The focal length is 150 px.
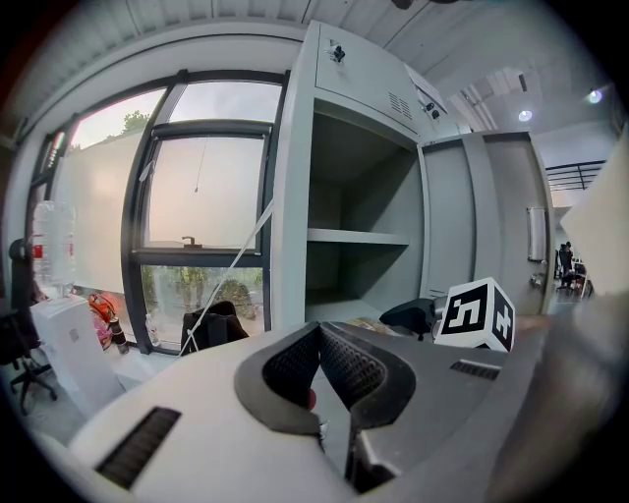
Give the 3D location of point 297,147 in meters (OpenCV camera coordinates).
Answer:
(-0.024, -0.132, 0.167)

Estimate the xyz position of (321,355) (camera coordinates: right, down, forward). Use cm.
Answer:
(0.4, 7.6, 9.5)

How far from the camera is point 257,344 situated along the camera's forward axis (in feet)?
0.23

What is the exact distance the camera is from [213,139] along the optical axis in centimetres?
69.4

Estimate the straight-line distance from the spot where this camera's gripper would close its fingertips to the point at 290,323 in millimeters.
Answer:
85

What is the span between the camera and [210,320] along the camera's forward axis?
1.771ft

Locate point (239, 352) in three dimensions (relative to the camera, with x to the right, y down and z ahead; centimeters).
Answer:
(-3.9, 5.2, 6.2)

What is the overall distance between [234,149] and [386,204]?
931mm

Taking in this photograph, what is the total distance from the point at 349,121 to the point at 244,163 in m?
0.80

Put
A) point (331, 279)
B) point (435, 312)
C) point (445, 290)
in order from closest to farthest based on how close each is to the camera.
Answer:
point (435, 312) → point (445, 290) → point (331, 279)

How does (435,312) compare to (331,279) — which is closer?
(435,312)

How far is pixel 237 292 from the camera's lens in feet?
3.17

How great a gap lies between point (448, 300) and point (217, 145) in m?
1.19

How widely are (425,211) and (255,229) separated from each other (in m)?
0.55

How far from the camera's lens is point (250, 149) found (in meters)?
0.78

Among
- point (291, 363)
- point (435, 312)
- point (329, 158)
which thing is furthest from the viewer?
point (329, 158)

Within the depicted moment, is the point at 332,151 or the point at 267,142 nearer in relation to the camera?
the point at 332,151

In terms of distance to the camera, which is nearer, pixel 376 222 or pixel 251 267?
pixel 376 222

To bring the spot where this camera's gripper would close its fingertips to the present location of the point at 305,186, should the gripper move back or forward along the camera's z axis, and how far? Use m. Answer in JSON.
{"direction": "forward", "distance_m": 0.063}

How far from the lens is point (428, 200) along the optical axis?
252 millimetres

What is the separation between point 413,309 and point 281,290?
20.6 cm

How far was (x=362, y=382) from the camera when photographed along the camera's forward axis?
6.1 cm

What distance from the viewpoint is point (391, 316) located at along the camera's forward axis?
235mm

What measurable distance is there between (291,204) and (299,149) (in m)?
0.08

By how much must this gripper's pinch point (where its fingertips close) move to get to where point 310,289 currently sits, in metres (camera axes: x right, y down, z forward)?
(-0.032, 0.109, 0.499)

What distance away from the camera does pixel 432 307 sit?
0.16 metres

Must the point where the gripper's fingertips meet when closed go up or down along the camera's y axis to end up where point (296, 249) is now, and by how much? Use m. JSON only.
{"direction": "up", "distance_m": 0.055}
